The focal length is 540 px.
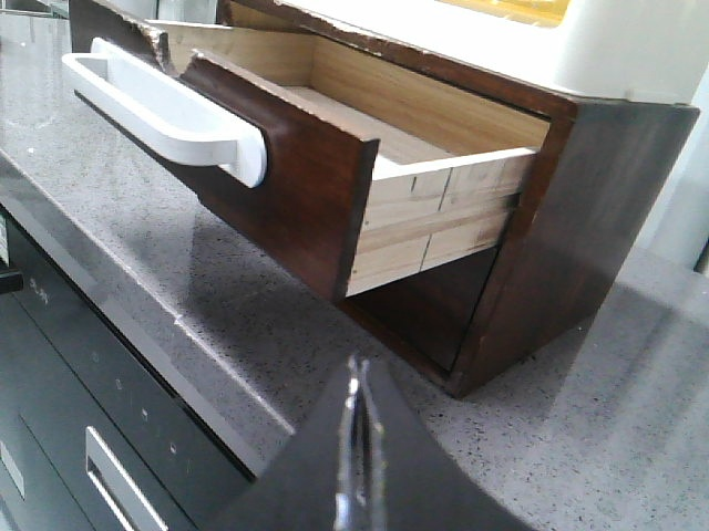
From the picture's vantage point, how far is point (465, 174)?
0.900 ft

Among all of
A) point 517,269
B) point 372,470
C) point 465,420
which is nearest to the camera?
point 372,470

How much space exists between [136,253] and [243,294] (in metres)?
0.10

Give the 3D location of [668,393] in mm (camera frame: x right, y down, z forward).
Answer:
(251, 113, 443)

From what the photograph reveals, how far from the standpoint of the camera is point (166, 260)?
458 mm

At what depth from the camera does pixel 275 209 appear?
0.868 ft

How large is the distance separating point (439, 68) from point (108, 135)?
505 millimetres

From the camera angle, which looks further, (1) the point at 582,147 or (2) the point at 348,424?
(1) the point at 582,147

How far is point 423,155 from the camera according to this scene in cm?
42.9

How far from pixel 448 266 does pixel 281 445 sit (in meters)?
0.15

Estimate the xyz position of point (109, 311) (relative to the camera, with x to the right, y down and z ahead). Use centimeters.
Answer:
(-22.7, 5.2, 49.6)

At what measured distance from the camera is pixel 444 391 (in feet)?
1.25

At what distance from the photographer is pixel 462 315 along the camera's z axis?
0.36 meters

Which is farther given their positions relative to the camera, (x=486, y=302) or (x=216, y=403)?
(x=216, y=403)

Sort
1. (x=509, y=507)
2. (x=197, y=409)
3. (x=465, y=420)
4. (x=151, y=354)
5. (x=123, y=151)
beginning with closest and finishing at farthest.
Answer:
(x=509, y=507) < (x=465, y=420) < (x=197, y=409) < (x=151, y=354) < (x=123, y=151)

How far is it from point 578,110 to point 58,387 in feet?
2.03

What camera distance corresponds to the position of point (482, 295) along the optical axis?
34.5cm

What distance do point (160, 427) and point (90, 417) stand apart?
15.7cm

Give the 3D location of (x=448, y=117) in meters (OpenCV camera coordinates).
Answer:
(0.074, -0.112, 0.447)

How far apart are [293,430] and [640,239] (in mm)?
594

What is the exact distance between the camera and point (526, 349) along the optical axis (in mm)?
427

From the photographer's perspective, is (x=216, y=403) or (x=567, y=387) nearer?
(x=216, y=403)

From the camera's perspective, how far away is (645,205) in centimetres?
46.6
